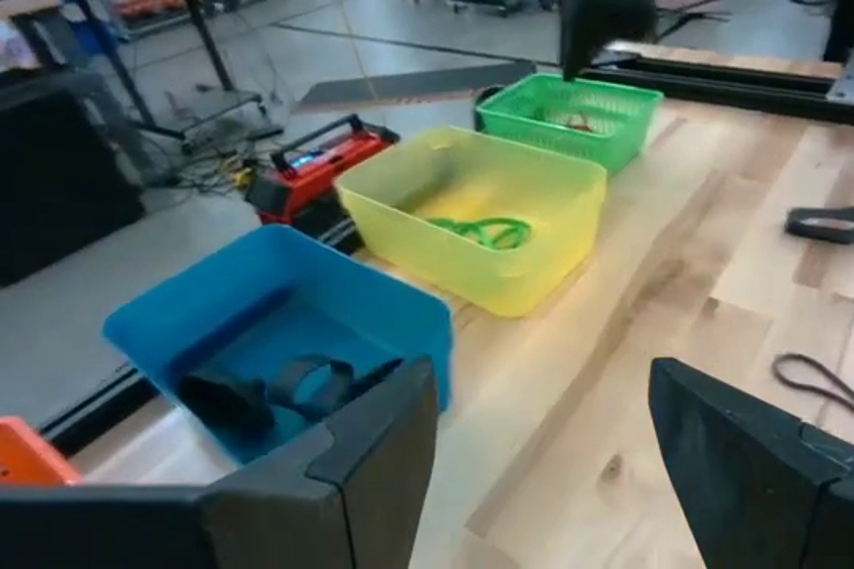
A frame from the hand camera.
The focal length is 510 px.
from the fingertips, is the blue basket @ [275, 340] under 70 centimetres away Yes
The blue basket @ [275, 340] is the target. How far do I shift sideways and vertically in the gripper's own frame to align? Left 17.0 centimetres, down 10.3 centimetres
